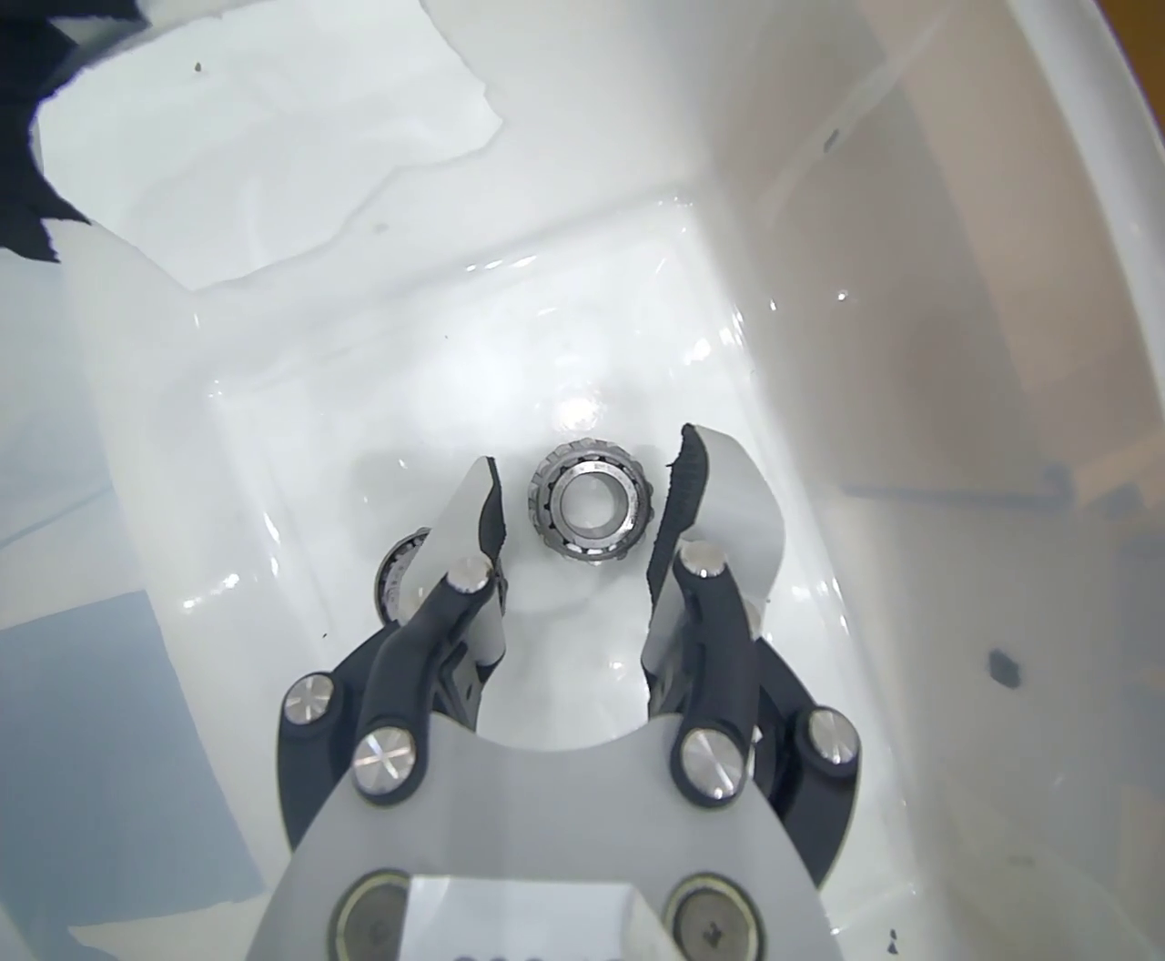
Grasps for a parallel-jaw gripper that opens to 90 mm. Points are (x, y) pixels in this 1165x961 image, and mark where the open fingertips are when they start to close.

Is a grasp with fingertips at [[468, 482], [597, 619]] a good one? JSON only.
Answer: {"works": false, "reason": "slips"}

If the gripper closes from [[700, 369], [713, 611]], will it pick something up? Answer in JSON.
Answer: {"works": false, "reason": "misses"}

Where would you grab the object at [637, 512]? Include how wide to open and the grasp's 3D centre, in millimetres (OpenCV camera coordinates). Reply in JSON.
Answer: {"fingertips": [[518, 561], [656, 437]], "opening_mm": 58, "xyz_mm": [5, 12, 136]}

